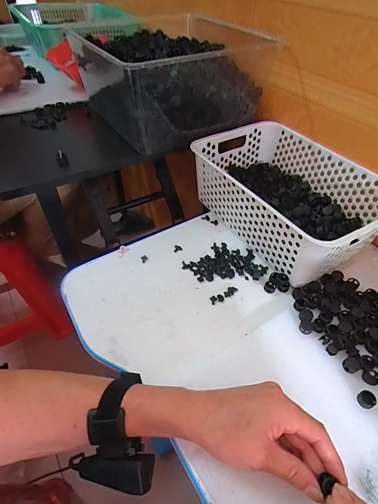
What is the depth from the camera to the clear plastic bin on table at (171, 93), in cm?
56.8
